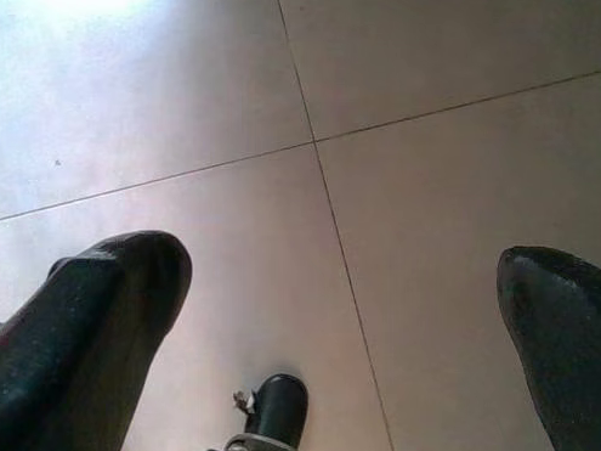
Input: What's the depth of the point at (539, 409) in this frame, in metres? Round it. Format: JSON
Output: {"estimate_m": 0.09}
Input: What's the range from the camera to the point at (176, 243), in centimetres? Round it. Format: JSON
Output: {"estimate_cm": 10}
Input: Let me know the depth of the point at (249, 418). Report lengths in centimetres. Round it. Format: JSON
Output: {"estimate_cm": 62}
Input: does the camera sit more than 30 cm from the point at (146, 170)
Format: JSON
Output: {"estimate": true}
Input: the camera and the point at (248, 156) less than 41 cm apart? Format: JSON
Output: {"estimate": false}
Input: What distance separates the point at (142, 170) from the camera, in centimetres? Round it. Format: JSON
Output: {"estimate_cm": 66}
